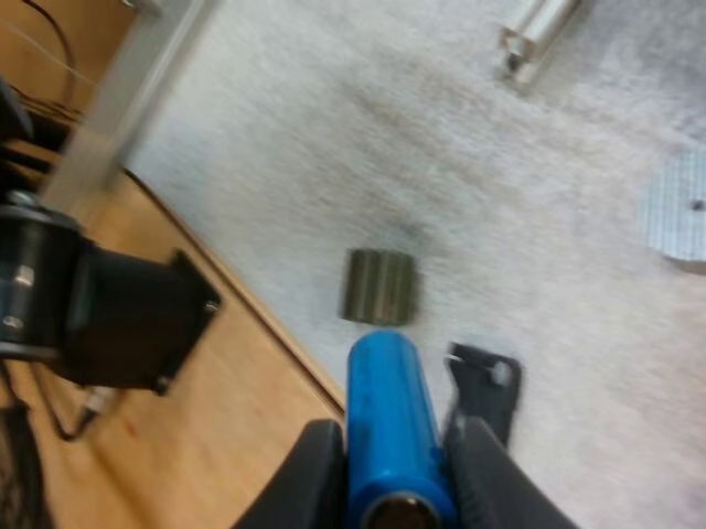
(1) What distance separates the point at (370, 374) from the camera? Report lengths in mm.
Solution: 127 millimetres
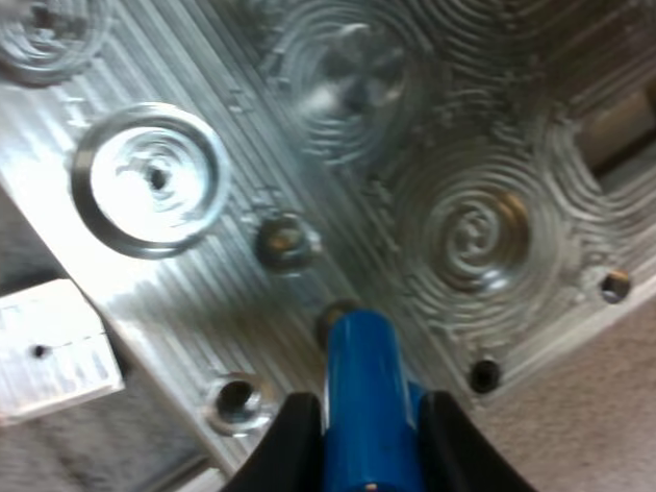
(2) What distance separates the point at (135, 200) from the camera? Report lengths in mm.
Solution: 169 millimetres
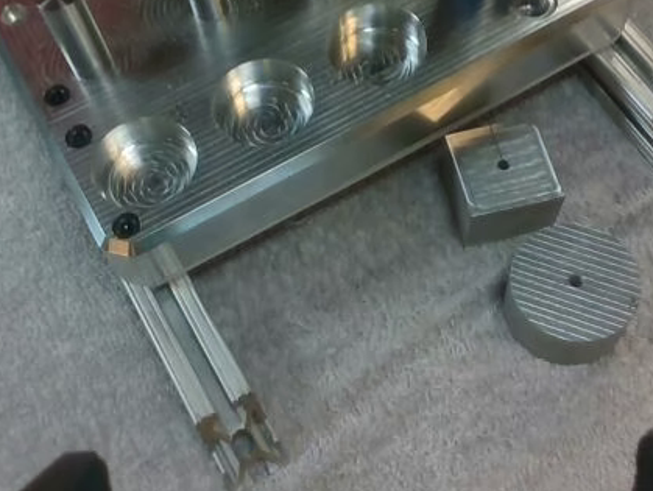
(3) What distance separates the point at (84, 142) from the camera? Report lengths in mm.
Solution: 371 millimetres
